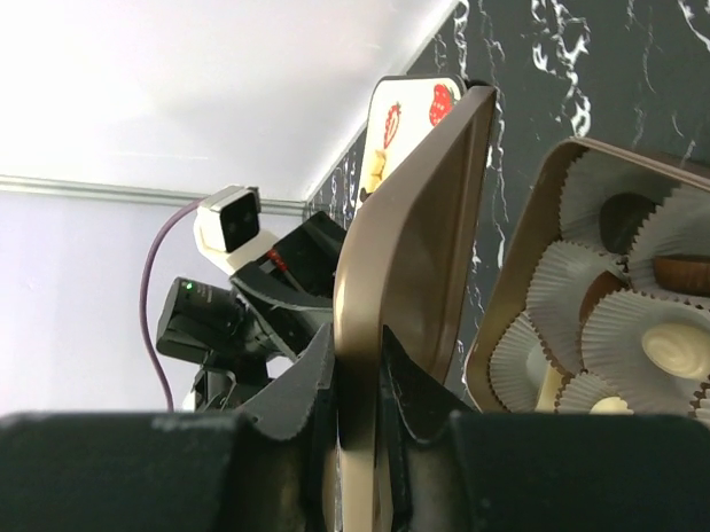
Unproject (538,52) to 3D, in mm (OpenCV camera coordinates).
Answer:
(145, -169, 352)

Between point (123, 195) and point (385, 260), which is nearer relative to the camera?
point (385, 260)

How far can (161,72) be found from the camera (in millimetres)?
626

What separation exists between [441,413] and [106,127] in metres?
0.865

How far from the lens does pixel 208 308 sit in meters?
0.391

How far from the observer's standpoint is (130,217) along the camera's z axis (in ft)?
3.431

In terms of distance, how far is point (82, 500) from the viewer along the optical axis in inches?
1.17

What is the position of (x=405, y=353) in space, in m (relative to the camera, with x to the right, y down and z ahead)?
(0.012, 0.021, 0.108)

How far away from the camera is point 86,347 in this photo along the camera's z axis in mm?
973

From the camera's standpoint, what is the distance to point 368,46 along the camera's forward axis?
0.585 meters

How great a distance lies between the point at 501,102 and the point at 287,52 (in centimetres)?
32.4

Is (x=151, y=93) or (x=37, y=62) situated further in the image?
(x=151, y=93)

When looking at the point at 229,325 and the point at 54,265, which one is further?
the point at 54,265

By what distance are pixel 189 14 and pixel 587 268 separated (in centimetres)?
51.1

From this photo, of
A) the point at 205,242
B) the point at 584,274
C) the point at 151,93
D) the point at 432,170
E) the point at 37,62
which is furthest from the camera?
the point at 151,93

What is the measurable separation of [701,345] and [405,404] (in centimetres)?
20.7

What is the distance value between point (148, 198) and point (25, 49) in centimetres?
49.3

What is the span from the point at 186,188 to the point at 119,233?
0.181m

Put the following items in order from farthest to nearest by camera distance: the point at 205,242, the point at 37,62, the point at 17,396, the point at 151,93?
1. the point at 17,396
2. the point at 151,93
3. the point at 37,62
4. the point at 205,242

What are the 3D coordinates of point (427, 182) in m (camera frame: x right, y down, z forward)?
(0.021, -0.024, 0.133)

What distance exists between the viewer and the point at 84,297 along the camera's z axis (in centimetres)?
98.8

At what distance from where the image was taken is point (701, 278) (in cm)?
20.6

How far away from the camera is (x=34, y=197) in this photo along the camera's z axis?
0.986 metres
